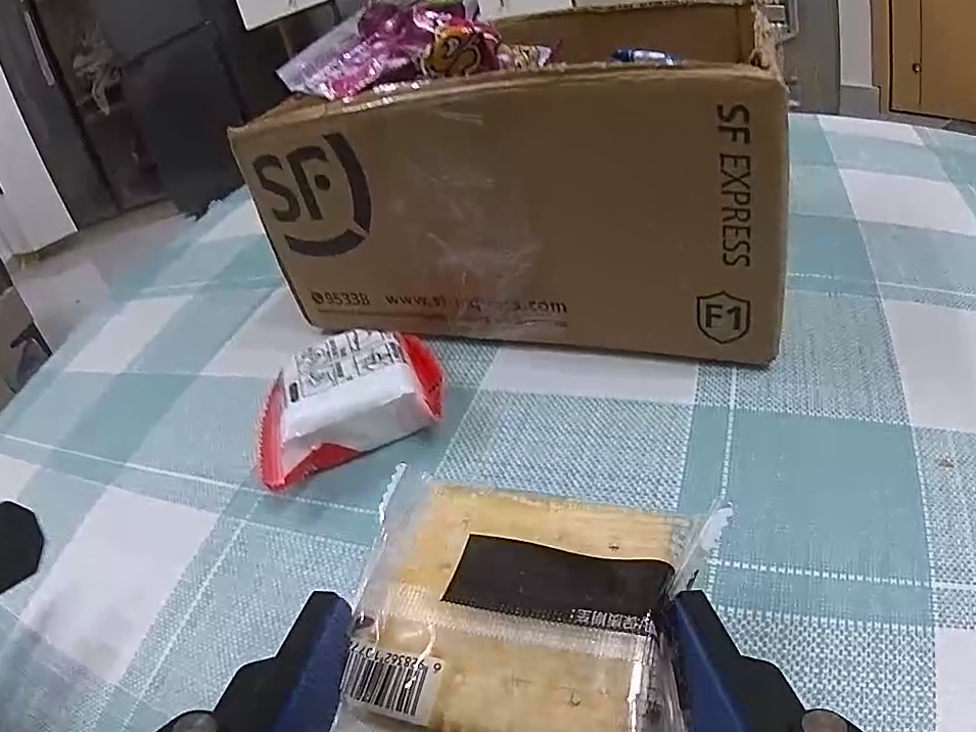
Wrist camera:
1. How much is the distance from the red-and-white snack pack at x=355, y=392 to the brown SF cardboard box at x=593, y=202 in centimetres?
10.6
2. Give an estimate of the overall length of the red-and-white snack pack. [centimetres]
7.4
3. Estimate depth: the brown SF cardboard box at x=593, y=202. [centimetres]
19.7
